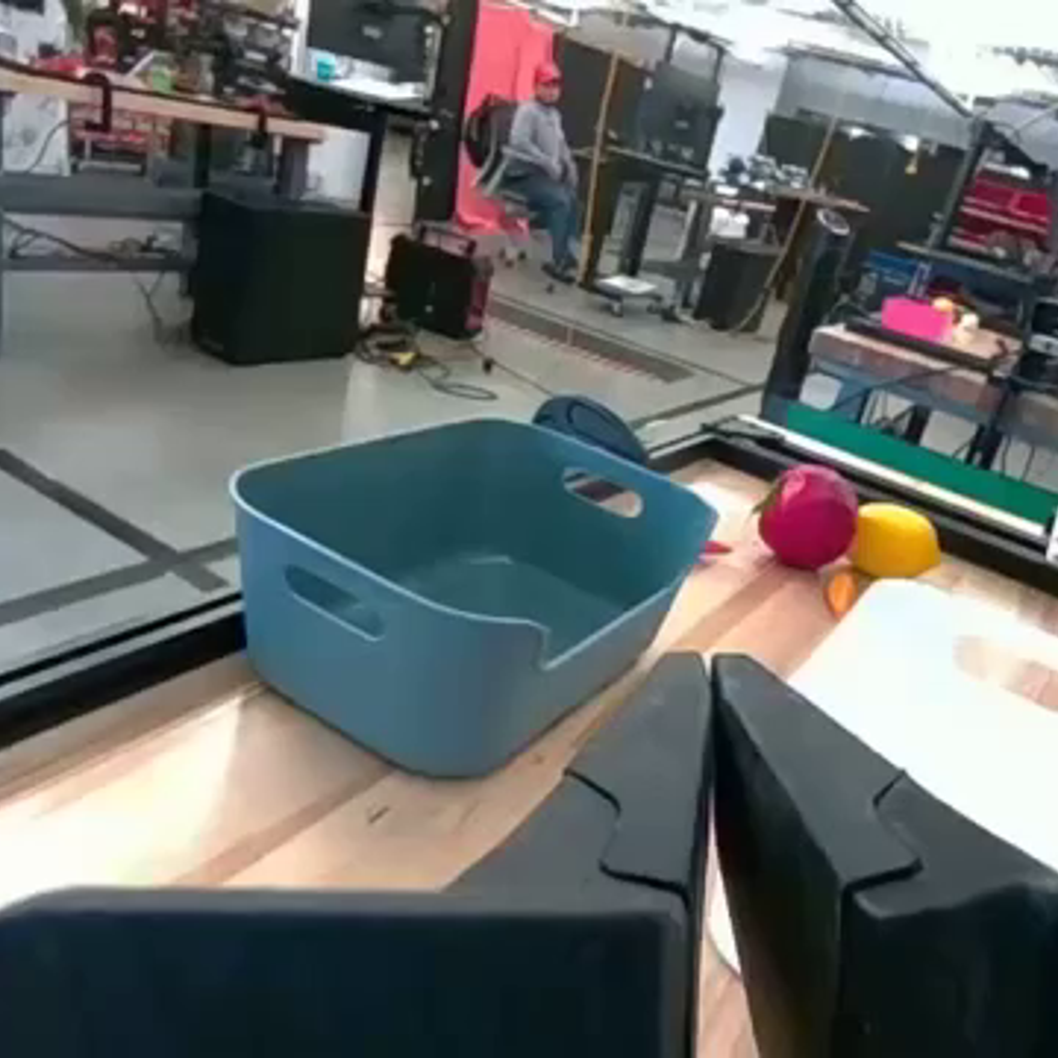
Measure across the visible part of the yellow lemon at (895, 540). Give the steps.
Real size ~ 5.6 cm
Edges: (853, 540), (936, 540)
Size in the image = 936 - 853 = 83 px
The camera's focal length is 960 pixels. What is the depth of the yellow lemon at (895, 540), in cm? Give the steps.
Distance = focal length * real size / size in the image = 960 * 5.6 / 83 = 64.8 cm
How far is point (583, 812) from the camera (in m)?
0.067
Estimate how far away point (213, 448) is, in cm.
285.4
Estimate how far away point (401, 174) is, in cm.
445.2
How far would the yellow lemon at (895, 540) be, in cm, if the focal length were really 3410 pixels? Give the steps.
Distance = focal length * real size / size in the image = 3410 * 5.6 / 83 = 230.1 cm
